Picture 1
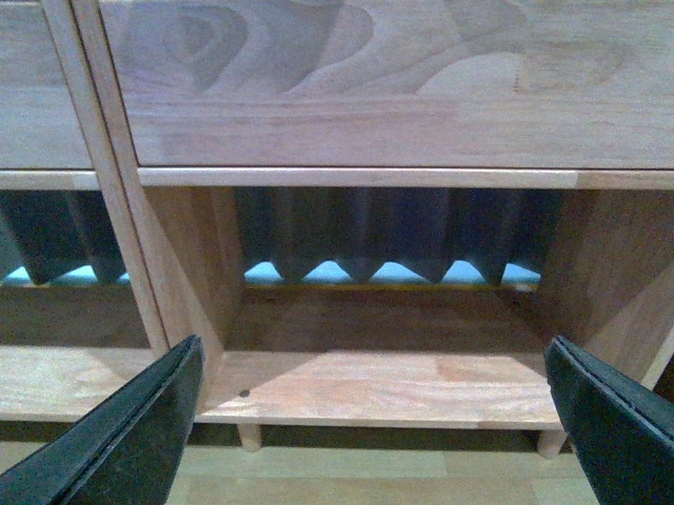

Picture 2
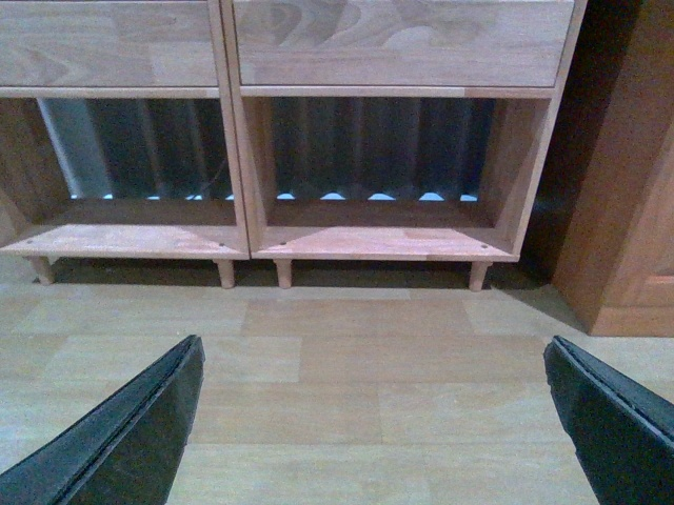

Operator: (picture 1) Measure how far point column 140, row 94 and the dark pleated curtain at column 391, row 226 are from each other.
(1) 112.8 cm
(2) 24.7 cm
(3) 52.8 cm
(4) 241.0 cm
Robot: 3
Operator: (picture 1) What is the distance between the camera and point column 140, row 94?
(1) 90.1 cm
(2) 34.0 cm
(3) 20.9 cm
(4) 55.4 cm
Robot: 2
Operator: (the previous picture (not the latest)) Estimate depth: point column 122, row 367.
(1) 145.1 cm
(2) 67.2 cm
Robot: 2
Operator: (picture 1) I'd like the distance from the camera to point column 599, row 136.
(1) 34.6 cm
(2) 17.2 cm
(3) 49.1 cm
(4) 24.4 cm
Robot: 1
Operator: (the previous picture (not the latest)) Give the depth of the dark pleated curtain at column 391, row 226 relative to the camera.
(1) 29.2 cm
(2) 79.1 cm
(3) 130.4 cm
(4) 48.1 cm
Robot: 2
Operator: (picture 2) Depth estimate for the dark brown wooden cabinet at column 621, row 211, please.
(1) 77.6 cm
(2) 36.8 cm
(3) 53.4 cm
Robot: 1
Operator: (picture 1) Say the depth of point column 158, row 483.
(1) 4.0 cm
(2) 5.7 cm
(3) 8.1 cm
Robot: 3
